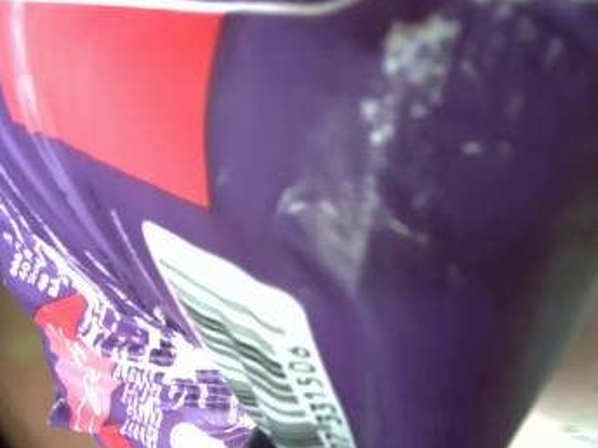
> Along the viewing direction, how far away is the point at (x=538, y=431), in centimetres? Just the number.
13.8
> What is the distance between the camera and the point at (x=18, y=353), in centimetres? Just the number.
33.2
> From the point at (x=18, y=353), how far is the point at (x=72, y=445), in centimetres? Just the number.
6.0
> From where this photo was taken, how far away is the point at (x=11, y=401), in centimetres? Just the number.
34.5
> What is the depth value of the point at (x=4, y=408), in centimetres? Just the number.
35.1
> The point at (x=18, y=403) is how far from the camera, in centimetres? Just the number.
34.1
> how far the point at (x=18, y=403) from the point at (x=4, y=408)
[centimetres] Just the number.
1.7
